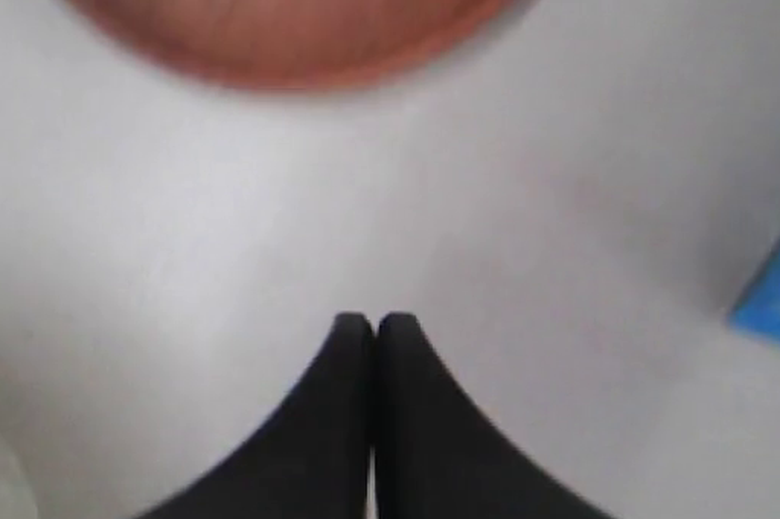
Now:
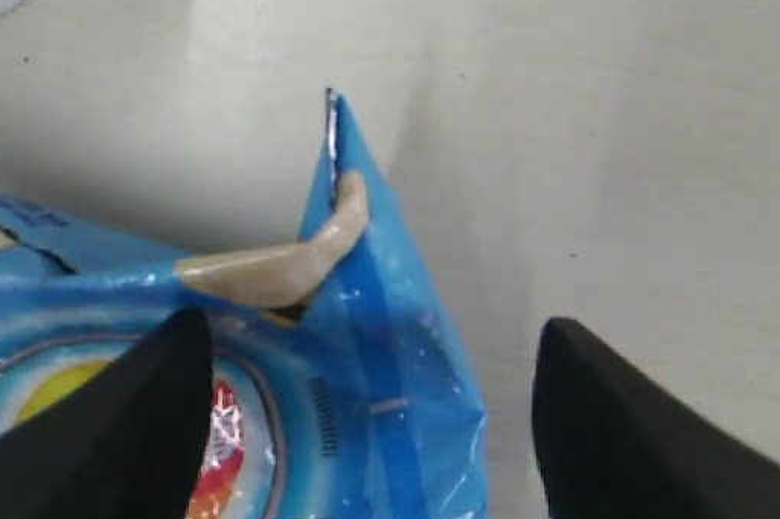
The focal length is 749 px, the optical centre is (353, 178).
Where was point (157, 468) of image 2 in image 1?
on the gripper
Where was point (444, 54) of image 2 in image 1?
out of view
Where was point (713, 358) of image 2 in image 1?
out of view
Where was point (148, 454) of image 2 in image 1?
on the gripper
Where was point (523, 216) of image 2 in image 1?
out of view
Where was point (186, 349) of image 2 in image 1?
on the gripper
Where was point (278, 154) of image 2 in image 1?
out of view
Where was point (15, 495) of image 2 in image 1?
on the gripper
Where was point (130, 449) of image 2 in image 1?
on the gripper
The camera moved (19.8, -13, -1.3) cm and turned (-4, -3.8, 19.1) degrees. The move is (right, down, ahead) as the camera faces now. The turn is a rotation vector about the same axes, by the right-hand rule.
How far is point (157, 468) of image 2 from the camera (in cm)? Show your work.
Match in image 1: it moves with the camera, so can't triangulate
Depth by eye ~ 8.6 cm
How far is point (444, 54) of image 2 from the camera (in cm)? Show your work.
Match in image 1: out of view, so can't triangulate
Depth by eye ~ 16.9 cm
